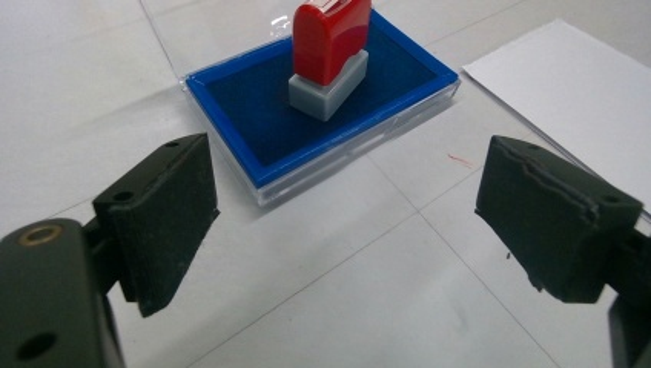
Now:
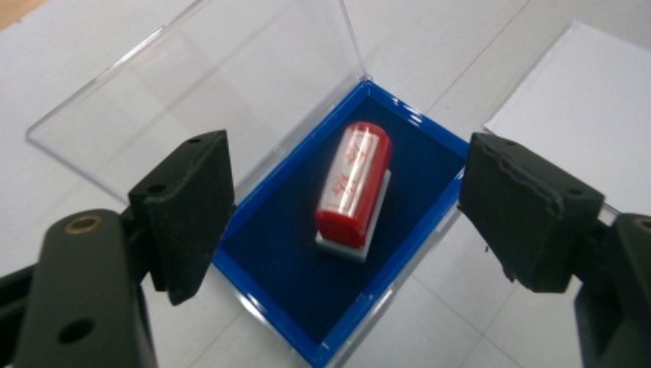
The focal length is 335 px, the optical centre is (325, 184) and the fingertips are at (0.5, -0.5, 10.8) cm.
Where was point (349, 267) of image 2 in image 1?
[312, 122]
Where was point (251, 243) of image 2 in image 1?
[231, 88]
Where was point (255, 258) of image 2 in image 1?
[232, 99]
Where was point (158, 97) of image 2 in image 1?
out of view
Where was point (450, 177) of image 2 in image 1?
[419, 83]
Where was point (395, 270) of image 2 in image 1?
[350, 132]
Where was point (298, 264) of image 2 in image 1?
[268, 111]
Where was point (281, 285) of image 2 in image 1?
[247, 121]
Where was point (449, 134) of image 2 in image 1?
[426, 53]
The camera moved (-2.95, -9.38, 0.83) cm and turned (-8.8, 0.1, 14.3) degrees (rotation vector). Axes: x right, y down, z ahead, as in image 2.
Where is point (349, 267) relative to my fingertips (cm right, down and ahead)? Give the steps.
In image 1: (312, 122)
Lens distortion: small
Corrected for the turn = (312, 122) rotated by (8.8, -0.1, -14.3) degrees = (289, 73)
Disparity in y = 73 − 267 = -194 px
Pixels from centre = 73 − 184 = -111 px
Depth = (focal length × move down − pixels from centre × move ahead) / disparity = (335 × (-9.38) − (-111) × 0.83) / (-194) = (-3142.3 − (-92.13)) / (-194) = -3050.17 / (-194) = 15.7 cm
Right of the camera = (x − centre x) × depth / focal length = (349 − 325) × 15.7 / 335 = 1.1 cm
Down from the camera = (y − centre y) × depth / focal length = (267 − 184) × 15.7 / 335 = 3.9 cm
From the fingertips = (right, down, depth) − fingertips = (1.1, 3.9, 15.7) − (0.5, -0.5, 10.8) = (0.6, 4.4, 4.9) cm
Between the fingers? no
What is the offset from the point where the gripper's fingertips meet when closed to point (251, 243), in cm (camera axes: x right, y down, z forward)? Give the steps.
In image 1: (231, 88)
Lens distortion: small
Corrected for the turn = (231, 88) rotated by (8.8, -0.1, -14.3) degrees = (197, 58)
Disparity in y = 58 − 243 = -185 px
Pixels from centre = 58 − 184 = -126 px
Depth = (focal length × move down − pixels from centre × move ahead) / disparity = (335 × (-9.38) − (-126) × 0.83) / (-185) = (-3142.3 − (-104.58)) / (-185) = -3037.72 / (-185) = 16.4 cm
Right of the camera = (x − centre x) × depth / focal length = (251 − 325) × 16.4 / 335 = -3.6 cm
Down from the camera = (y − centre y) × depth / focal length = (243 − 184) × 16.4 / 335 = 2.9 cm
From the fingertips = (right, down, depth) − fingertips = (-3.6, 2.9, 16.4) − (0.5, -0.5, 10.8) = (-4.1, 3.4, 5.6) cm
Between the fingers? no
